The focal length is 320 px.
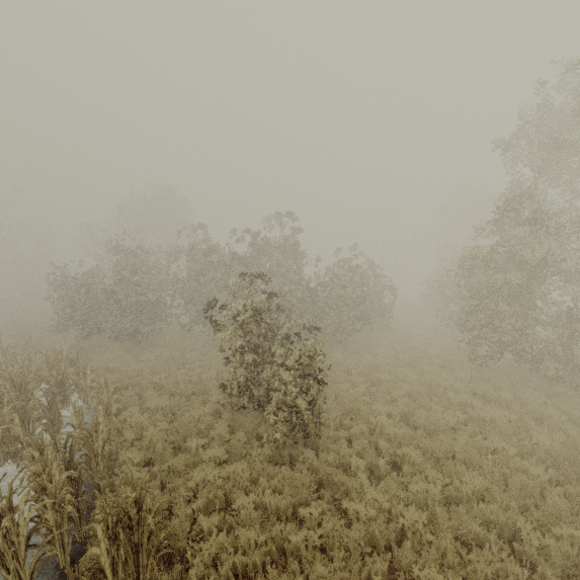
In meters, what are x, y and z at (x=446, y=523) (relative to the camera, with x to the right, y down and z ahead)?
(2.67, 3.97, 5.49)

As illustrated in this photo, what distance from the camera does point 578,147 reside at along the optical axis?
12.1m

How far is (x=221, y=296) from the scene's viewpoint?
1714 cm

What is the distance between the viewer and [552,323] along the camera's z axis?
40.2 feet

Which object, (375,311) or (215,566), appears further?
(375,311)

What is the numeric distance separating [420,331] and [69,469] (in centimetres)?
1958

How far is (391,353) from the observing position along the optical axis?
1621 cm

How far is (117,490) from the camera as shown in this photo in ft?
22.7

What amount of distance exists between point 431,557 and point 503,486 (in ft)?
9.11

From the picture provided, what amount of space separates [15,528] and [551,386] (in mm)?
16202

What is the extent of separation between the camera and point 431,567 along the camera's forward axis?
16.0 ft

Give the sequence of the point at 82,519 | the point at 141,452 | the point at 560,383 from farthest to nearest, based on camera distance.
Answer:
the point at 560,383 → the point at 141,452 → the point at 82,519

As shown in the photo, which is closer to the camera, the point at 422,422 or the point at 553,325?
the point at 422,422

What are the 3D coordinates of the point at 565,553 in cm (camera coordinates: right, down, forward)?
(444, 424, 518)

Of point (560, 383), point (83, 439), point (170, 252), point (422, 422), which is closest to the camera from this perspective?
point (83, 439)

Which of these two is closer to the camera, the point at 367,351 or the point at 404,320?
the point at 367,351

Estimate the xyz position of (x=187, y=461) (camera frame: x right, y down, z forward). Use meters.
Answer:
(-2.37, 3.99, 7.60)

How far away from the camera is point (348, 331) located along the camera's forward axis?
1739 cm

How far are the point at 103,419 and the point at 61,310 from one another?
17.1 m

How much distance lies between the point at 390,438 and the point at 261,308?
475 cm

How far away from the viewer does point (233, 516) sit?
21.2ft
